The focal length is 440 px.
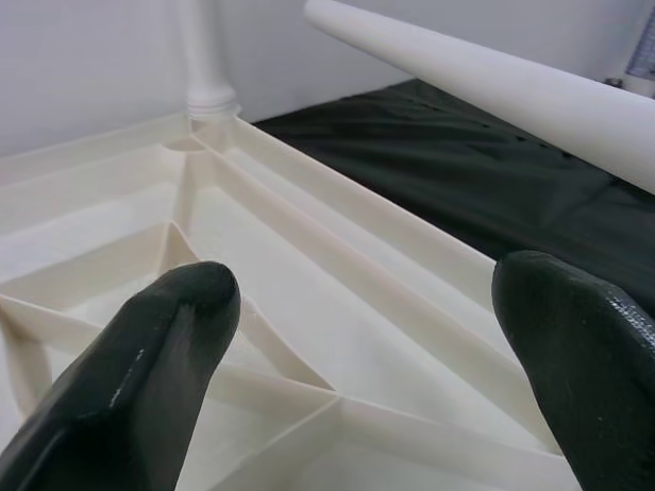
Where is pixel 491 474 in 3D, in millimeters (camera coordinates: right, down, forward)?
(66, 93, 174)

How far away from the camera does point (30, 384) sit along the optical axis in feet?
0.619

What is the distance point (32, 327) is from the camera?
8.14 inches

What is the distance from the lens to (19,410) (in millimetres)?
176

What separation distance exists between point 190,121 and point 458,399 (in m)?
0.307

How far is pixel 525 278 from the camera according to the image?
0.090m

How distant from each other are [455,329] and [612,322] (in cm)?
15.5

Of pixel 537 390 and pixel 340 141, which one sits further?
pixel 340 141

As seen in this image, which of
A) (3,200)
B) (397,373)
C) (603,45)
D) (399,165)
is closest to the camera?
(397,373)

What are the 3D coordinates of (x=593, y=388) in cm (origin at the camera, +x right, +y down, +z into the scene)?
(4.2, 2.3, 6.8)

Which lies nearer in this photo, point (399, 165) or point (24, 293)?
point (24, 293)

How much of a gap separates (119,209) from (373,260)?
7.27 inches

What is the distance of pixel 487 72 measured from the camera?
0.774 feet

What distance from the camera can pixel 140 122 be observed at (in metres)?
0.376

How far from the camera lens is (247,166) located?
0.351 metres

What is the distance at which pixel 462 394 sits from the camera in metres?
0.202

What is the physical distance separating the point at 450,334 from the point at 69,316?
7.44 inches

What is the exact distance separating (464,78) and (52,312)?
252 millimetres

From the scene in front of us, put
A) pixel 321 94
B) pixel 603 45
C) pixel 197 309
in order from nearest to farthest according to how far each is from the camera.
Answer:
pixel 197 309, pixel 321 94, pixel 603 45

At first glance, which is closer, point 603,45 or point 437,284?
point 437,284

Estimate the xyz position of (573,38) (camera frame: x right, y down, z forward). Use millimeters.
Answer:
(483, -406, 840)

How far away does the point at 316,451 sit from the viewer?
0.174m

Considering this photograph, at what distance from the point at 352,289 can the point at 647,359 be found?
0.646 ft
